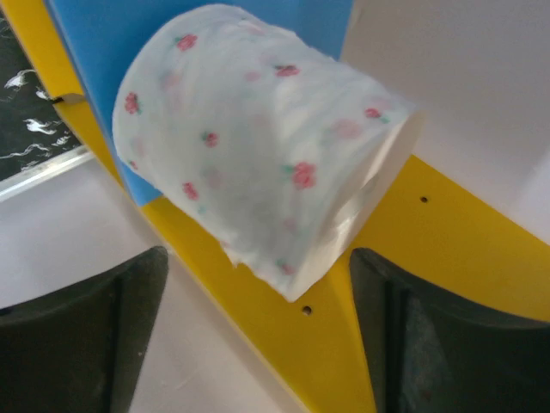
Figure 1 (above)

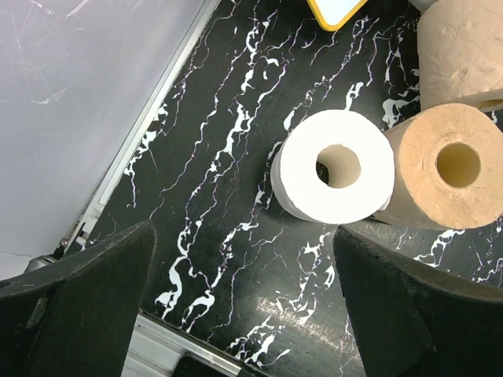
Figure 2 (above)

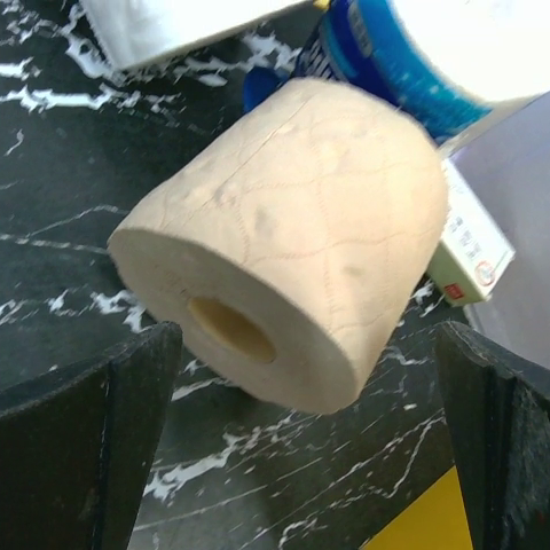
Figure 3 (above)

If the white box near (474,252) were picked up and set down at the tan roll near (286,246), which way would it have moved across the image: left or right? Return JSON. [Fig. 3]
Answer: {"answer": "left"}
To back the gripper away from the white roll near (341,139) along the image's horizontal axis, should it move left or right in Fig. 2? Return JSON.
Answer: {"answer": "left"}
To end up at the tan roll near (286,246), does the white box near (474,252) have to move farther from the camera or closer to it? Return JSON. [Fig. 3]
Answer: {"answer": "closer"}
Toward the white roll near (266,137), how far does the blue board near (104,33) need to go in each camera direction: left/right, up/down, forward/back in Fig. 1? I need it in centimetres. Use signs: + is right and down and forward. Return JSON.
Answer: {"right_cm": 6.9, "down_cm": 4.9, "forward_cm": -2.2}
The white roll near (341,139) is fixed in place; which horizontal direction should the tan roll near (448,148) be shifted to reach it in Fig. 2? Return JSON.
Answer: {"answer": "left"}
